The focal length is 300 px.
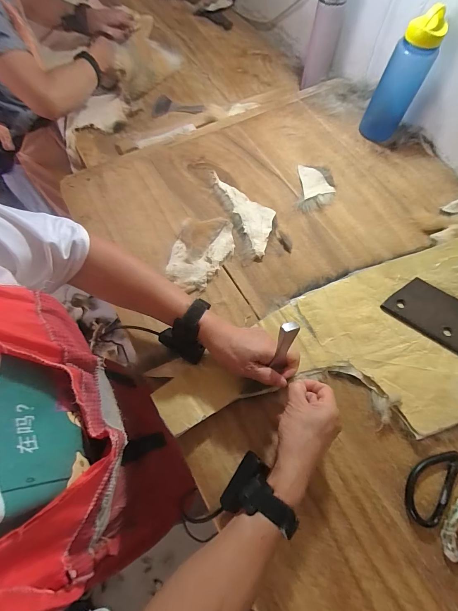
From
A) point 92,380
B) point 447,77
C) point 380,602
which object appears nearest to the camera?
point 92,380

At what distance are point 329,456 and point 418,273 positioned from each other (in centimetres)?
36.5

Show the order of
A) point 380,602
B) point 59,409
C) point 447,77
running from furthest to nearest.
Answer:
point 447,77, point 380,602, point 59,409

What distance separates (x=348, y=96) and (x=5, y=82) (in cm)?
77.5

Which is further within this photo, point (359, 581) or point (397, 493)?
point (397, 493)

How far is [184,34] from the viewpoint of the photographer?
38.25 inches

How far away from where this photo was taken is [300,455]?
13.55 inches

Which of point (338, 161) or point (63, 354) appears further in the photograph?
point (338, 161)

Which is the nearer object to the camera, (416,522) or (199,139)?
(416,522)

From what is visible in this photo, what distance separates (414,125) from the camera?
2.292 ft

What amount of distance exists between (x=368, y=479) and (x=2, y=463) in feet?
1.431

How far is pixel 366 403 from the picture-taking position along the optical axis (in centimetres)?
46.6

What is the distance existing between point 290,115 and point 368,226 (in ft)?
1.193

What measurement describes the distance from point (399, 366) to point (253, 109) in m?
0.678

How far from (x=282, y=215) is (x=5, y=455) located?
1.855ft

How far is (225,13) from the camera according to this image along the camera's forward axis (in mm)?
1033

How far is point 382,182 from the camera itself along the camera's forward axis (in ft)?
2.186

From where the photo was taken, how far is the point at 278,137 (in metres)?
0.720

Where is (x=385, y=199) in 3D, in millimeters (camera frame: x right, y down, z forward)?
(337, -228, 648)

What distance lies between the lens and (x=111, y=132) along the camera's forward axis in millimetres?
756

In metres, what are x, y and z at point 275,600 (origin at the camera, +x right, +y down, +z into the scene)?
(0.056, 0.354, 0.363)

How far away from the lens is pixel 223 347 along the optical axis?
1.367 ft

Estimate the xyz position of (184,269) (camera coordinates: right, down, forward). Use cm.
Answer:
(-7.9, -6.5, 54.1)
